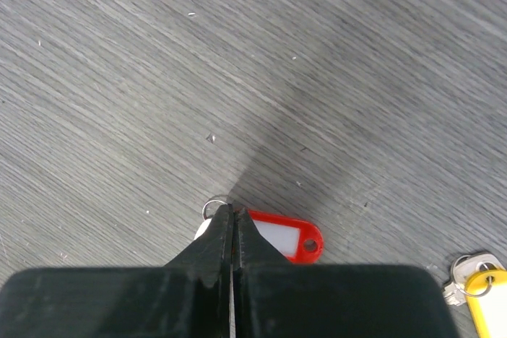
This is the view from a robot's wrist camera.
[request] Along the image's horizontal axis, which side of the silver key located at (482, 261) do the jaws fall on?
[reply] Left.
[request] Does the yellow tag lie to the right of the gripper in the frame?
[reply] Yep.
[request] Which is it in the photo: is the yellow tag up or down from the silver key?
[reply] Down.
